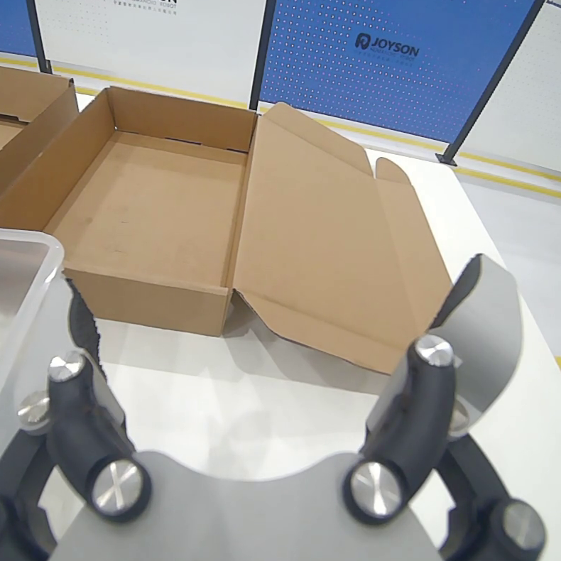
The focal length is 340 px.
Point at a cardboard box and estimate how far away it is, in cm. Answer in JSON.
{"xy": [173, 204], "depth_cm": 41.6}
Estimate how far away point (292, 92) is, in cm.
229.4
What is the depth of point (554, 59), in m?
1.899
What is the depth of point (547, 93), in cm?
203.6
